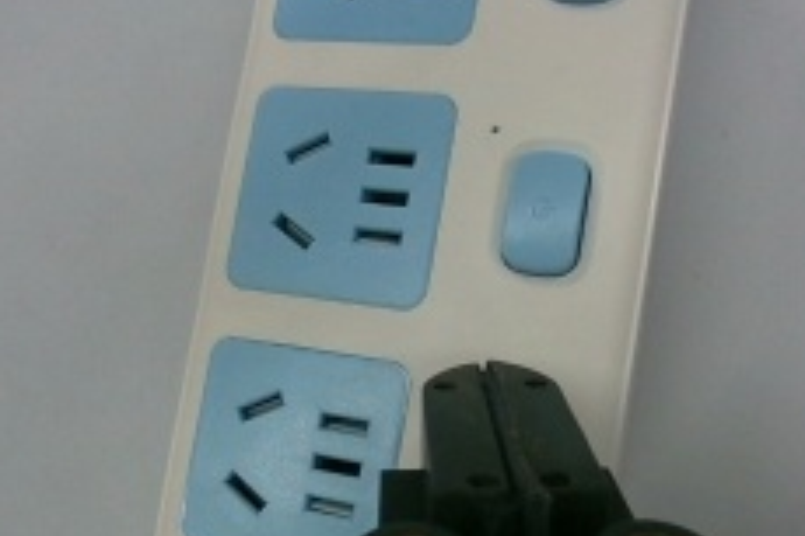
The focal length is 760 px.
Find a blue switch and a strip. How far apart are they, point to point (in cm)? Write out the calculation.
Blue switch: pixel (544, 215), depth ≈ 11.0 cm
Strip: pixel (453, 218), depth ≈ 11.5 cm
Gap across the image ≈ 1.3 cm
Depth gap = 11.5 - 11.0 = 0.5 cm
Distance = √(gap across the image² + depth gap²) = √(1.3² + 0.5²) = 1.4 cm
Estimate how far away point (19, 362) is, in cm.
17.0
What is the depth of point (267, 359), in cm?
12.1
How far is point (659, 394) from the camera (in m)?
0.133
